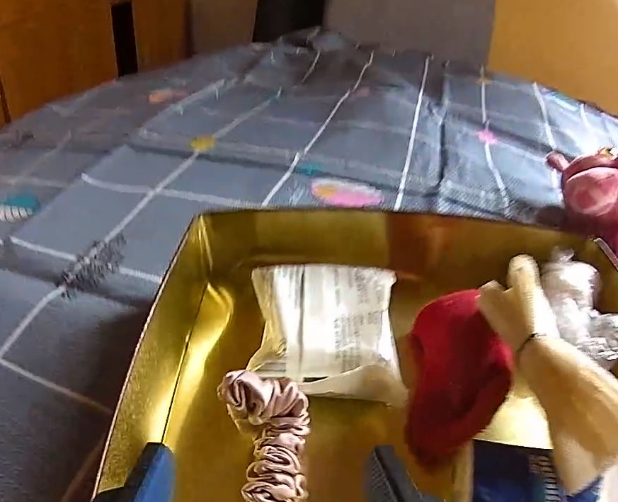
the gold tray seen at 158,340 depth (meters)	0.19
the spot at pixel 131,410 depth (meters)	0.16
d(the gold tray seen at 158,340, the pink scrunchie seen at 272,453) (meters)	0.08
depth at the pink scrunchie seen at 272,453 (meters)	0.15
